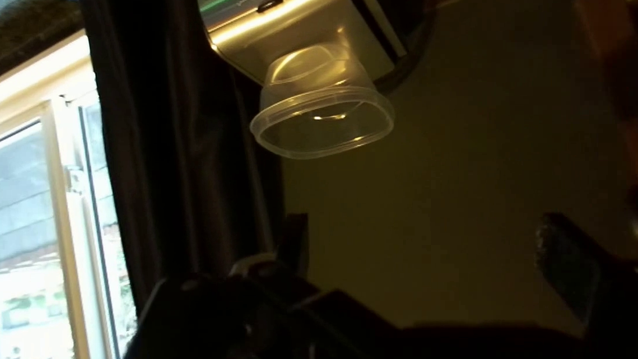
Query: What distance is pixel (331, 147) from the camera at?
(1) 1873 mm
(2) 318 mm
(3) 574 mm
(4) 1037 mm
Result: 3
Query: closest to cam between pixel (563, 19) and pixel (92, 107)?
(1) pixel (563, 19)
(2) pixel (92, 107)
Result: 1
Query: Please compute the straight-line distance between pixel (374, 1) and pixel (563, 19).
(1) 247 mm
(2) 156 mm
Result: 1
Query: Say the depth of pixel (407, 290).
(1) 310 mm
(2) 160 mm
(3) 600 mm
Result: 3
